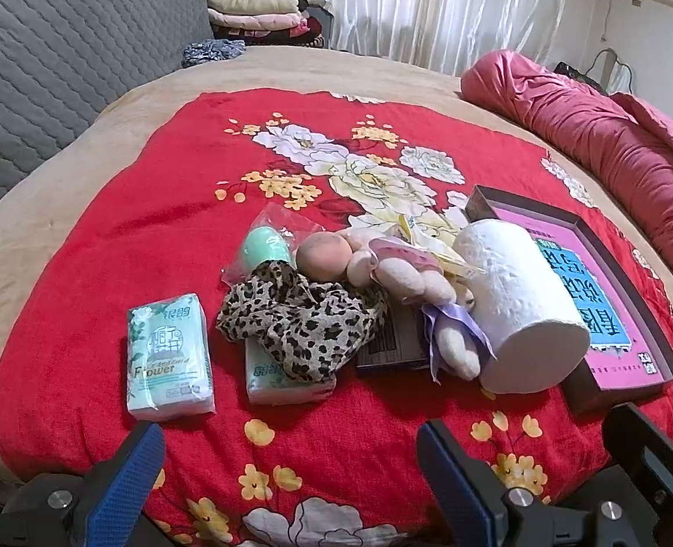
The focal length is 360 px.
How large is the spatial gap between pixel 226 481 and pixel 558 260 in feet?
1.488

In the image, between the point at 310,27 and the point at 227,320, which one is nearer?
the point at 227,320

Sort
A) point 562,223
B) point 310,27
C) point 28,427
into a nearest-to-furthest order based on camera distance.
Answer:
point 28,427 → point 562,223 → point 310,27

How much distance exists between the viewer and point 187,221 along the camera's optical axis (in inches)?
13.30

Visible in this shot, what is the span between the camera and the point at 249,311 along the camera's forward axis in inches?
8.56

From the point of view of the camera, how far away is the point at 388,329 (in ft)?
0.808

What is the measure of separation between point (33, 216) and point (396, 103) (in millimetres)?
752

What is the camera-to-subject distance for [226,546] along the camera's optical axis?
0.583 ft

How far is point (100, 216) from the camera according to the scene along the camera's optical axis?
324mm

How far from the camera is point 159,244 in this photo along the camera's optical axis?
304mm

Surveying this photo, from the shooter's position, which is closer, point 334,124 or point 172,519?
point 172,519

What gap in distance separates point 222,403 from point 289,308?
7.4 cm

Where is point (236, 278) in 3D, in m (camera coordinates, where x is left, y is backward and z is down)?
(0.077, -0.270, 0.003)

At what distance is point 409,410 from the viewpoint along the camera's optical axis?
8.89 inches

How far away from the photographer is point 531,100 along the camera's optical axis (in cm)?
99.7

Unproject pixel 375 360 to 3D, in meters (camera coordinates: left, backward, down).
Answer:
(-0.028, -0.243, 0.060)

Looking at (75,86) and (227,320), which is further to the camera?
(75,86)

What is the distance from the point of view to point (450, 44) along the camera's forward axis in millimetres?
2416

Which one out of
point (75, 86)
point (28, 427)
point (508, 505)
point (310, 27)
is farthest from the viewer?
point (310, 27)

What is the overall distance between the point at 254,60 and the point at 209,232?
1210 millimetres

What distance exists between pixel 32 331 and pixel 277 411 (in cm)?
20.6

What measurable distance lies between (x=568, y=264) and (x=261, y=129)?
20.08 inches

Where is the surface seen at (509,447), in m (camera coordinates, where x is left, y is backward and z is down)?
(-0.132, -0.218, 0.121)
